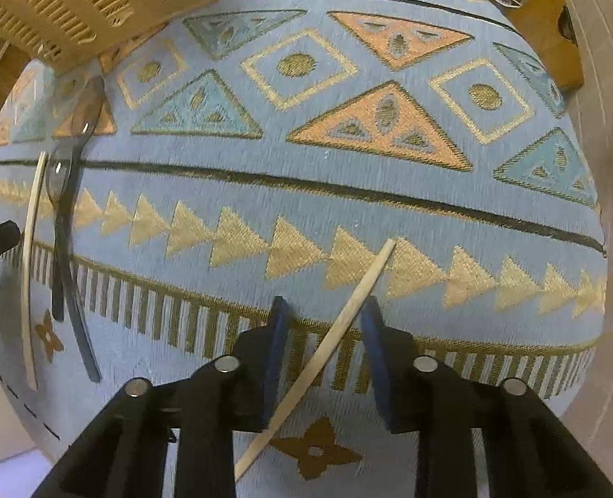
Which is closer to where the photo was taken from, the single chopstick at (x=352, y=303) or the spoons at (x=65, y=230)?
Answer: single chopstick
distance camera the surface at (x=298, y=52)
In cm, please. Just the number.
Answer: 14.0
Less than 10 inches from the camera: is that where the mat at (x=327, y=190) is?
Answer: Yep.
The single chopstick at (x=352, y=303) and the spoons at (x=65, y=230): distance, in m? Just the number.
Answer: 0.191
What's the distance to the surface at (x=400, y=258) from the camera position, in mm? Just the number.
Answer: 128
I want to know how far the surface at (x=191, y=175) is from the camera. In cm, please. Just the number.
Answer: 14.5
